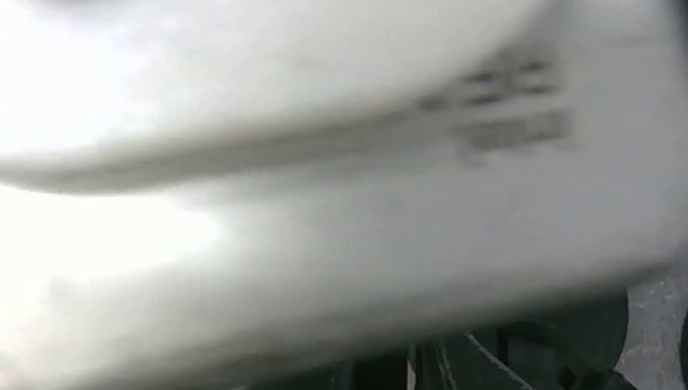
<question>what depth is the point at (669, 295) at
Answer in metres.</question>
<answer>roughly 0.342m</answer>
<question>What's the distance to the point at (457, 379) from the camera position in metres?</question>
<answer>roughly 0.092m</answer>
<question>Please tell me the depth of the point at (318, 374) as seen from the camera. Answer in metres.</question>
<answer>roughly 0.096m</answer>
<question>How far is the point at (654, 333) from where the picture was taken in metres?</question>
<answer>roughly 0.343m</answer>
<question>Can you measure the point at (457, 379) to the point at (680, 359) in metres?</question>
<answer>roughly 0.300m</answer>
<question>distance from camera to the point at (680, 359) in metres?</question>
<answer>roughly 0.342m</answer>
